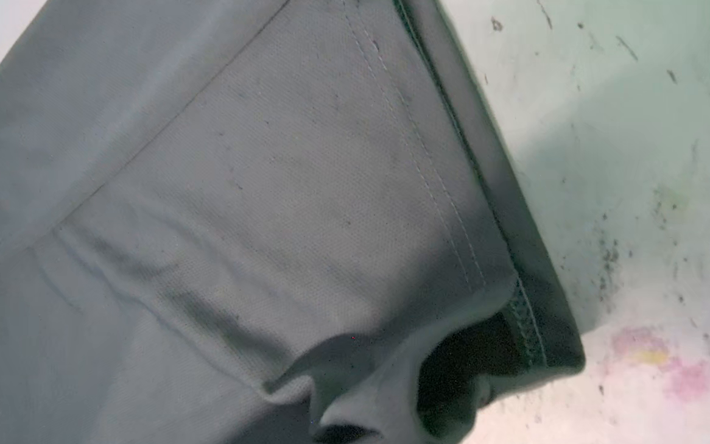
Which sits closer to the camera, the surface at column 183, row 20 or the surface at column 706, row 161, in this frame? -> the surface at column 706, row 161
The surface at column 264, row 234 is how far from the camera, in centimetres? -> 19 centimetres
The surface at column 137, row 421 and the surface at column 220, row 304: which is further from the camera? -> the surface at column 137, row 421
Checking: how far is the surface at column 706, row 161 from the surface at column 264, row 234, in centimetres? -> 16 centimetres
